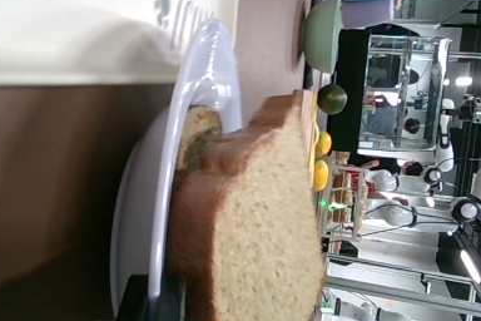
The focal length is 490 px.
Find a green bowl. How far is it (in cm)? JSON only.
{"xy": [322, 24], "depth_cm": 83.7}
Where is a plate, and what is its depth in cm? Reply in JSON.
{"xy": [208, 82], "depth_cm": 23.2}
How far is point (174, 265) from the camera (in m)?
0.16
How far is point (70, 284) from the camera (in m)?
0.19
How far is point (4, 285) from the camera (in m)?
0.15
